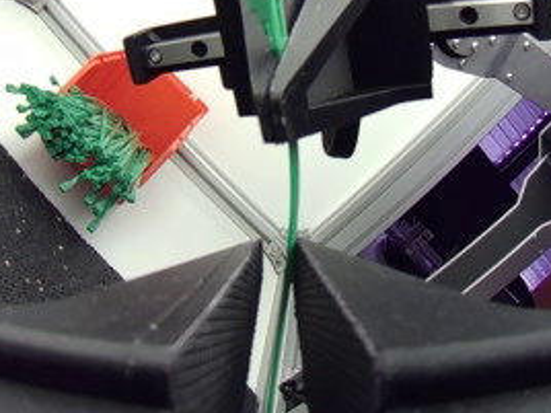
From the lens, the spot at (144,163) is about 21.0 inches away.
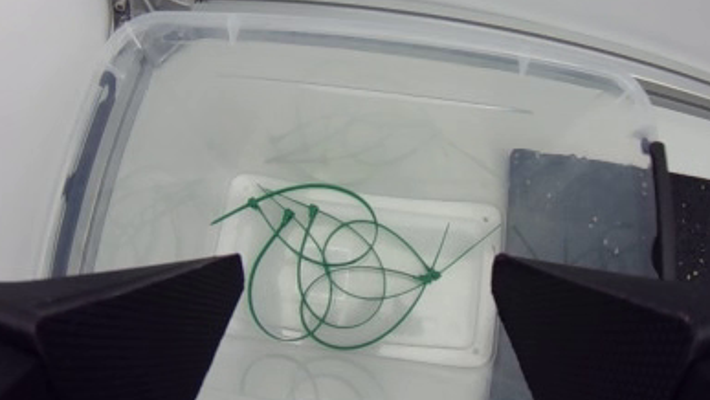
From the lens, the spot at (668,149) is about 13.5 inches away.
